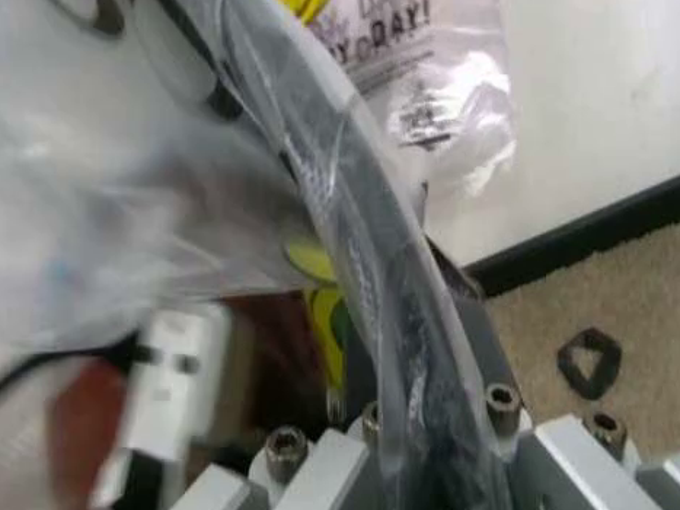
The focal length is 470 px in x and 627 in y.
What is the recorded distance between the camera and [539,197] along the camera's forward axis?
535 millimetres

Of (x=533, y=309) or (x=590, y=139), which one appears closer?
(x=590, y=139)

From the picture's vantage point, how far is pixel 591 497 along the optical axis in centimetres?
6.5

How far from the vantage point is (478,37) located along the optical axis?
0.358 meters

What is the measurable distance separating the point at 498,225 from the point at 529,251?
0.051m

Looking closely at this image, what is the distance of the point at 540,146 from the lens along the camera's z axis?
0.503m

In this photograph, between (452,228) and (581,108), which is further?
(452,228)

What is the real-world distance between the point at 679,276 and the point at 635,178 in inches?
3.80

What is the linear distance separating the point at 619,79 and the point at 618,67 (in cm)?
1.0

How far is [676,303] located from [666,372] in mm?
72

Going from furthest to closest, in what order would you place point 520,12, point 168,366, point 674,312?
1. point 674,312
2. point 520,12
3. point 168,366

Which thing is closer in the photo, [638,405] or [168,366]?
[168,366]

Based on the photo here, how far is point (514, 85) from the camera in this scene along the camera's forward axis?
0.468 meters

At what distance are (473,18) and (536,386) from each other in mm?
315

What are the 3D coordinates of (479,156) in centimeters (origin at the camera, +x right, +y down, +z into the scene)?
(11.4, -6.0, 38.3)

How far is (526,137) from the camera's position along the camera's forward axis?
49.7 centimetres

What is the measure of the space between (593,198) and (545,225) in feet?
0.188

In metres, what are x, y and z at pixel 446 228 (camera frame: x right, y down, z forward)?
(0.125, -0.023, 0.548)

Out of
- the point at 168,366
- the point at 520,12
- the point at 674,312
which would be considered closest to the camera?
the point at 168,366

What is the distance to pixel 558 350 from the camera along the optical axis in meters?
0.527

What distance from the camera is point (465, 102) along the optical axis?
14.88 inches

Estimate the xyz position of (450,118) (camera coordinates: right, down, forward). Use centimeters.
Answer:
(9.1, -8.3, 38.7)

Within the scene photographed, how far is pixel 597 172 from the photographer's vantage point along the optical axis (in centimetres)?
52.3
